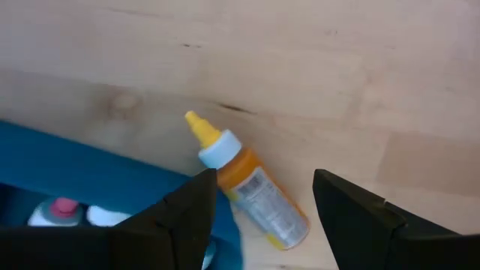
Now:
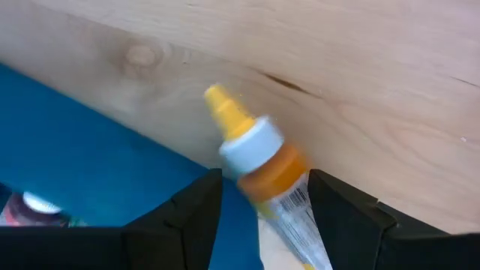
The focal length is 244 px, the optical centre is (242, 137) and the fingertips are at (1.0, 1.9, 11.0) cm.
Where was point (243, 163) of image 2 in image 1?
[215, 162]
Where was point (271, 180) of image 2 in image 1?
[235, 173]
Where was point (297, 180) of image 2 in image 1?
[253, 171]
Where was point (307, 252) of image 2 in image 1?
[265, 223]
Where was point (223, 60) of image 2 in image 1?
[188, 97]
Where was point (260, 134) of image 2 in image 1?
[226, 141]
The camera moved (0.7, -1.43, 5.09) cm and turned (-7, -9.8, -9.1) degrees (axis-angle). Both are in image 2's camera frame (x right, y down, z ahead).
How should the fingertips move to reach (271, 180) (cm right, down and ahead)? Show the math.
Match in image 1: (235, 173)
Lens distortion: small
Corrected for the turn = (235, 173) rotated by (7, 9.8, 9.1) degrees = (273, 145)
Parallax in y = 145 − 180 = -35 px
Pixels from centre = 145 − 137 = 8 px
Depth = (focal length × move down − pixels from centre × move ahead) ÷ parallax = (244 × (-1.43) − 8 × 5.09) ÷ (-35) = (-348.92 − 40.72) ÷ (-35) = -389.64 ÷ (-35) = 11.1 cm
Right of the camera = (x − centre x) × depth ÷ focal length = (271 − 242) × 11.1 ÷ 244 = 1.3 cm
Down from the camera = (y − centre y) × depth ÷ focal length = (180 − 137) × 11.1 ÷ 244 = 2.0 cm
Offset = (right, down, depth) − fingertips = (1.3, 2.0, 11.1) − (1.0, 1.9, 11.0) = (0.3, 0.1, 0.1) cm
If I closed now, would that point be between the fingertips? yes
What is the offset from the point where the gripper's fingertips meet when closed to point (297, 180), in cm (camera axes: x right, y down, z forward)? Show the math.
Match in image 1: (253, 171)
Lens distortion: small
Corrected for the turn = (253, 171) rotated by (7, 9.8, 9.1) degrees = (292, 146)
Parallax in y = 146 − 180 = -34 px
Pixels from centre = 146 − 137 = 9 px
Depth = (focal length × move down − pixels from centre × move ahead) ÷ parallax = (244 × (-1.43) − 9 × 5.09) ÷ (-34) = (-348.92 − 45.81) ÷ (-34) = -394.73 ÷ (-34) = 11.6 cm
Right of the camera = (x − centre x) × depth ÷ focal length = (297 − 242) × 11.6 ÷ 244 = 2.6 cm
Down from the camera = (y − centre y) × depth ÷ focal length = (180 − 137) × 11.6 ÷ 244 = 2.0 cm
Offset = (right, down, depth) − fingertips = (2.6, 2.0, 11.6) − (1.0, 1.9, 11.0) = (1.6, 0.1, 0.6) cm
If I closed now, would that point be between the fingertips? maybe
